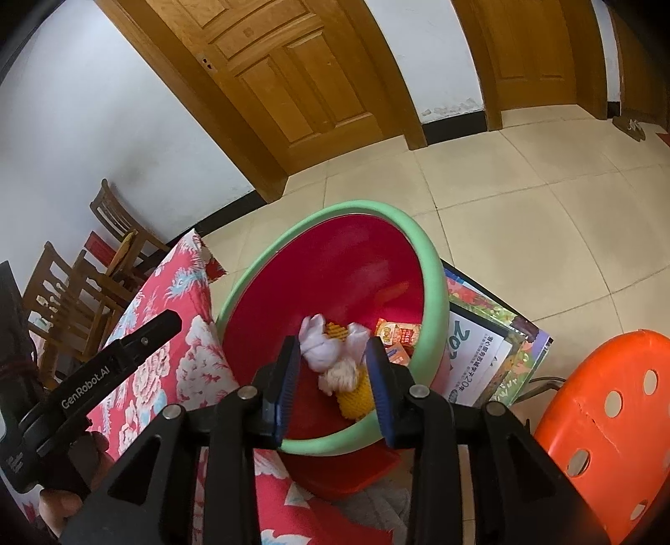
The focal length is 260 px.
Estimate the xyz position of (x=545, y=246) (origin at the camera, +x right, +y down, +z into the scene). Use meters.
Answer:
(0.674, -0.101, 0.608)

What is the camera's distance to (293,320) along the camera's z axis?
362 millimetres

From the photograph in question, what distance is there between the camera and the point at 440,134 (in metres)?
1.054

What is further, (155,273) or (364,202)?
(155,273)

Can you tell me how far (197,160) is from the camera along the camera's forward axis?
4.062ft

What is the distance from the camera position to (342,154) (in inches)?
56.08

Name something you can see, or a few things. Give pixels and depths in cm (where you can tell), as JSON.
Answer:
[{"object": "knotted white cloth", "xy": [320, 345]}, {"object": "calendar", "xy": [481, 356], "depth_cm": 33.2}, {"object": "yellow foam net", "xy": [356, 396]}, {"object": "orange stool", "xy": [603, 419]}, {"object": "red floral cloth", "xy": [167, 348]}]

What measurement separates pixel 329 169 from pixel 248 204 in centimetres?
55.4

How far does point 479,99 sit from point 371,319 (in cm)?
119.8

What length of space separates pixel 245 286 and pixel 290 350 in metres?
0.225

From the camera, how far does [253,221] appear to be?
1483 mm

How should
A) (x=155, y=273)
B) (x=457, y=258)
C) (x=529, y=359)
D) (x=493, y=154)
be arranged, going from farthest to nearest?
(x=493, y=154) > (x=457, y=258) > (x=155, y=273) > (x=529, y=359)

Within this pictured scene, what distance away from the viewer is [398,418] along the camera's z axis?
0.223 ft

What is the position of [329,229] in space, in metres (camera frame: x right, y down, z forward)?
(-0.004, -0.055, 0.292)

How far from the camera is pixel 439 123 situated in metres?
1.004

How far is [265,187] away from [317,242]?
4.120ft

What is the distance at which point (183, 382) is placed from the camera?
209 millimetres

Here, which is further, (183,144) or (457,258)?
(183,144)
